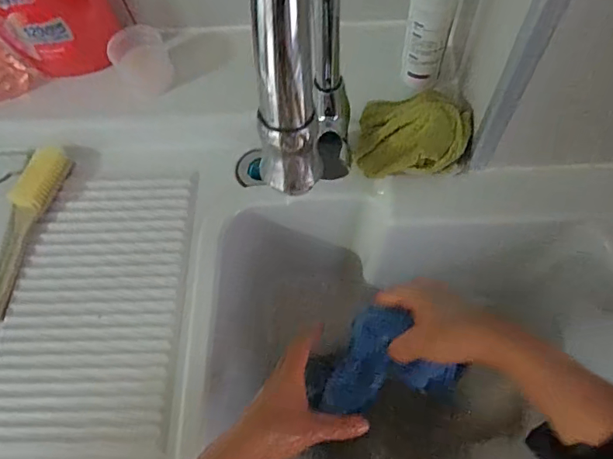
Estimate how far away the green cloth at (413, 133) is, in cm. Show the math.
Opposite edges: (355, 134), (472, 133)
Physical size ≈ 13.0 cm
Apparent size = √((472 - 355)² + (134 - 133)²) = 117 px
Focal length ≈ 450 px
Distance from the camera = focal length × physical size / apparent size = 450 × 13.0 / 117 = 50.0 cm
